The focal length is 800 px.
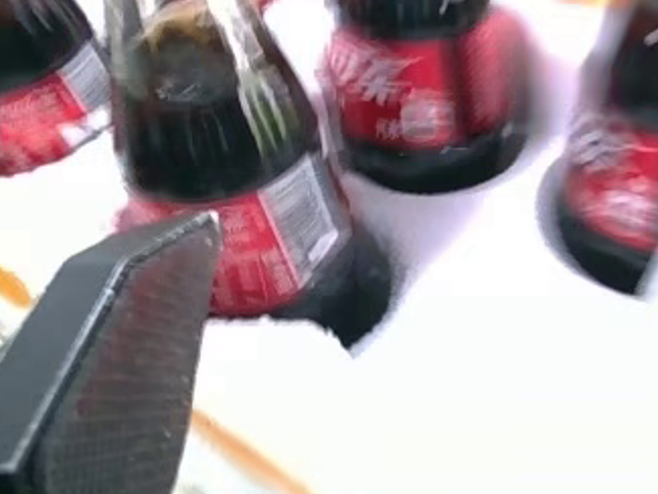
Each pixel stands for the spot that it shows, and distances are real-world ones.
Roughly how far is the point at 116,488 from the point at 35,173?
188 millimetres

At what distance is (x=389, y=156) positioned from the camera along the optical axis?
229 mm

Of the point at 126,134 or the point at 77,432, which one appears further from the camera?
the point at 126,134

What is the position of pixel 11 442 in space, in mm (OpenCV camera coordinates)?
(-23, 14, 59)

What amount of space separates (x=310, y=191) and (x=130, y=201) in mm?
43

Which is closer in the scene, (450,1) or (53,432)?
(53,432)

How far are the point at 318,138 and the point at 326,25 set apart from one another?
97mm

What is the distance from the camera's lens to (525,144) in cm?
23.5

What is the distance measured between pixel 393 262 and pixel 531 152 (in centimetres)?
5.5

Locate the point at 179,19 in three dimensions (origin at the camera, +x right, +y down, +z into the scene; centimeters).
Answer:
(-3.1, -4.7, 16.3)

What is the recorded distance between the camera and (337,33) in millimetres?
222

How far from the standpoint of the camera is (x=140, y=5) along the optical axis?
16.2 centimetres

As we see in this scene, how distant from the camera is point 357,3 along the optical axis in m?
0.212

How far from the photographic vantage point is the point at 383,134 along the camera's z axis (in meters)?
0.225

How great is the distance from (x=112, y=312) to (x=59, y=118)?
6.91 inches

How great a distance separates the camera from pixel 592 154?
19.0cm

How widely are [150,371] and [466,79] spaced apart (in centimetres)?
16.2

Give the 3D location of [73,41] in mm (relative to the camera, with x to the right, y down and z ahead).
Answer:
(-74, -60, 232)

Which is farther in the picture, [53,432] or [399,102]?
[399,102]

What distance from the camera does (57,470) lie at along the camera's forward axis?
62mm

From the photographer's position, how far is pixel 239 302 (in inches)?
7.48
